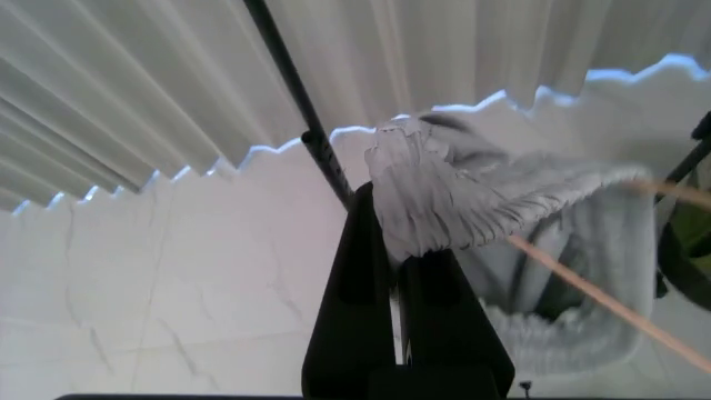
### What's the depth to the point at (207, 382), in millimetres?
The depth is 1174 mm.

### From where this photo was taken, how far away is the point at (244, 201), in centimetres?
Somewhere near 150.8 cm.

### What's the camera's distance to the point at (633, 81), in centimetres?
132.6 cm from the camera.

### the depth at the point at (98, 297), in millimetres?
1442 mm, roughly.

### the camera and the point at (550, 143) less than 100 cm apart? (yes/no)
No

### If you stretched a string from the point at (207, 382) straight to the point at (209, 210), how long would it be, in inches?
They're about 26.6 in apart.

